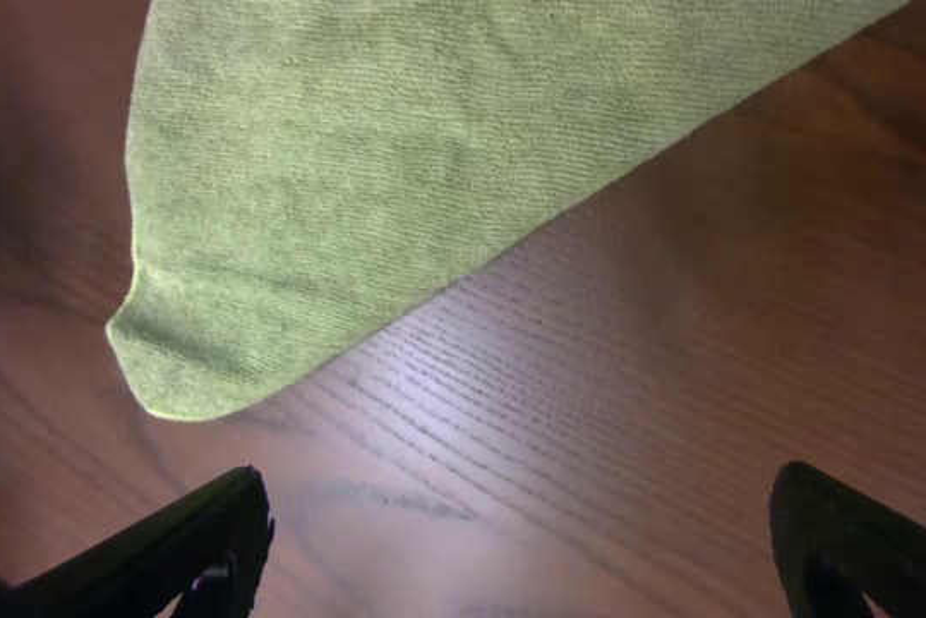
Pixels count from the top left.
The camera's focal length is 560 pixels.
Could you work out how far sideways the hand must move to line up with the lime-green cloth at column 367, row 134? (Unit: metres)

left: 0.053 metres

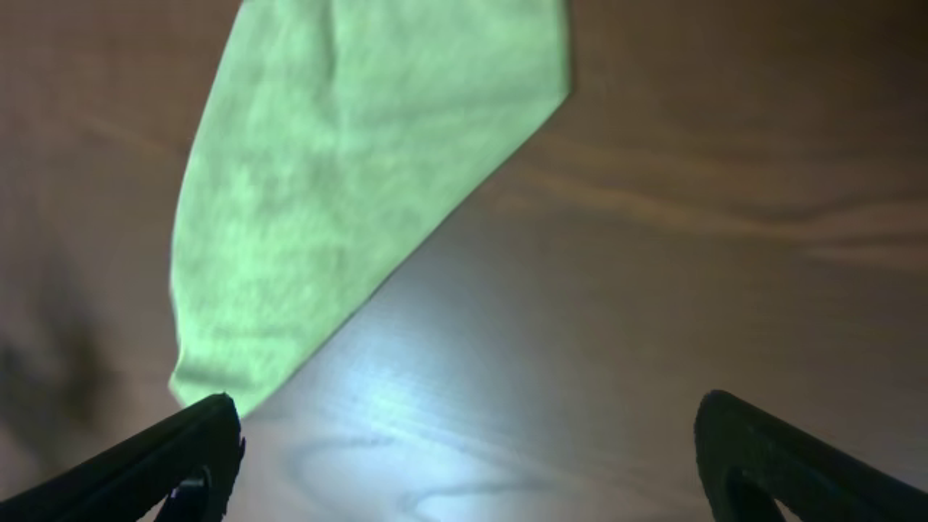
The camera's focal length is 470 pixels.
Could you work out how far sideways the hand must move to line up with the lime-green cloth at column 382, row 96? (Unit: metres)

left: 0.054 metres

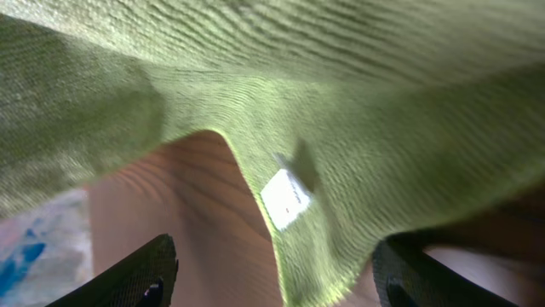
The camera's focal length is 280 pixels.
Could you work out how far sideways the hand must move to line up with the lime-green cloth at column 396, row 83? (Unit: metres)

right: 0.039 metres

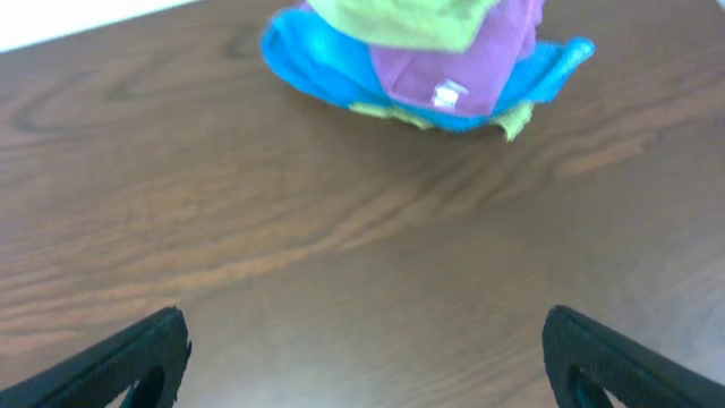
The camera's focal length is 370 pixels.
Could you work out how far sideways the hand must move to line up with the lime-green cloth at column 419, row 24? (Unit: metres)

right: 0.048 metres

